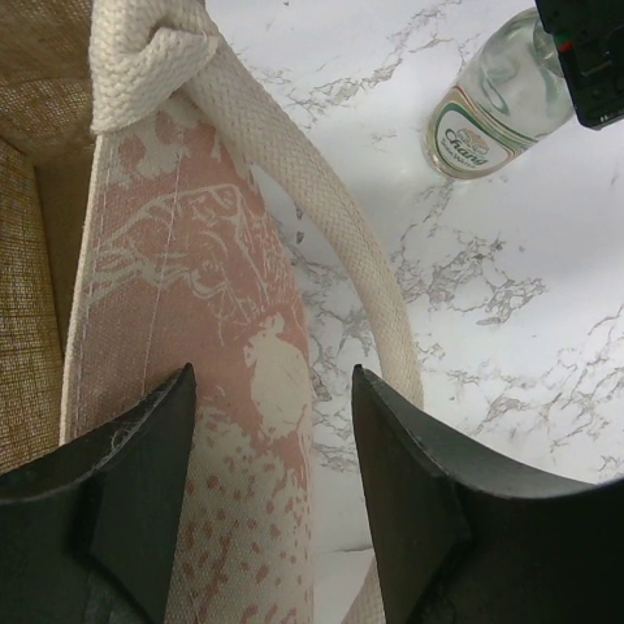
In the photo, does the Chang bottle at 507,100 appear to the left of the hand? No
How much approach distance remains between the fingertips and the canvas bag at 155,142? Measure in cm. Around 2.7 cm to go.
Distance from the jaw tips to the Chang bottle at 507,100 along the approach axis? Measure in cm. The Chang bottle at 507,100: 18.3 cm.
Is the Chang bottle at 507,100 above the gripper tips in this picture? Yes.
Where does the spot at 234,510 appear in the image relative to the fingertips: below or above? In the image, the spot at 234,510 is below the fingertips.
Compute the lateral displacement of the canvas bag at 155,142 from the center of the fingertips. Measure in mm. For the canvas bag at 155,142: 27 mm left.
